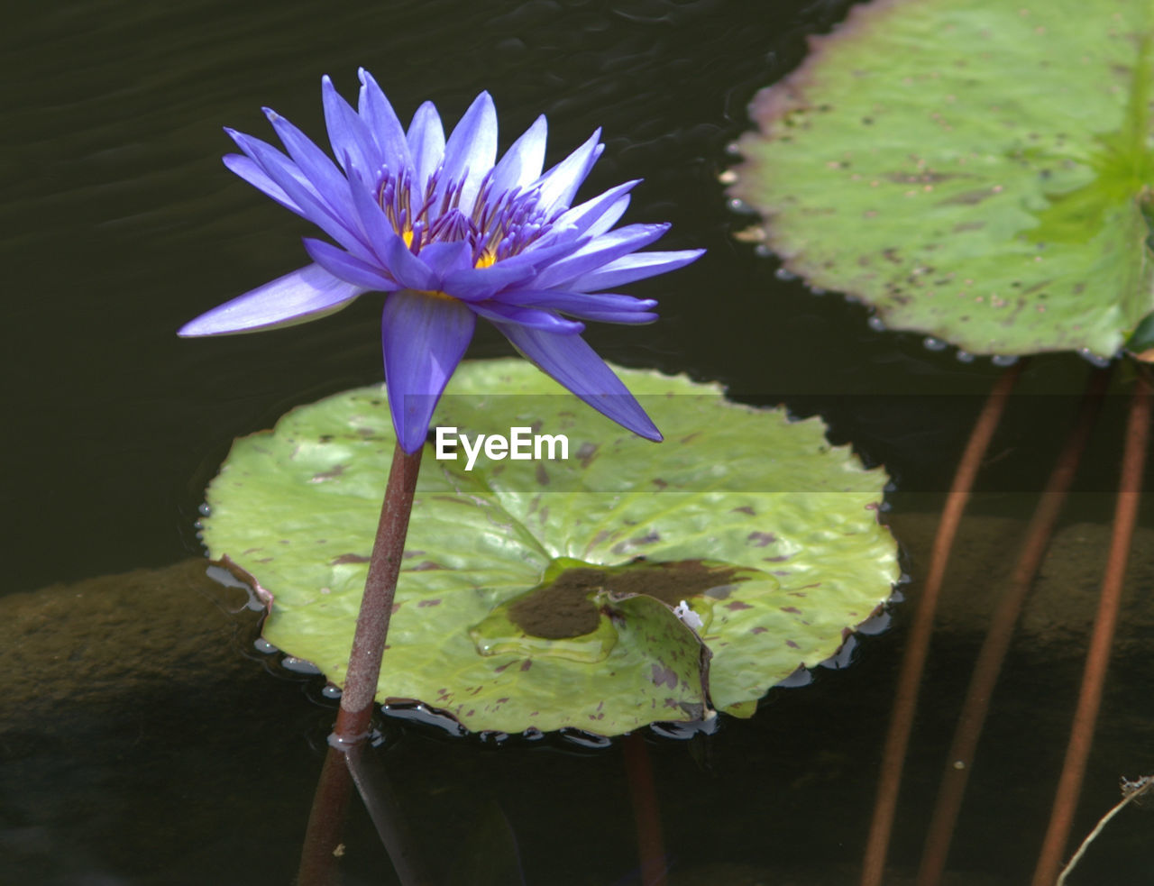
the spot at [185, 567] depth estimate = 64.1 cm.
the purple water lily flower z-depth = 45.5 cm.
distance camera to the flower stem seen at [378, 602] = 51.3 cm.
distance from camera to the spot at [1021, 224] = 74.6 cm.
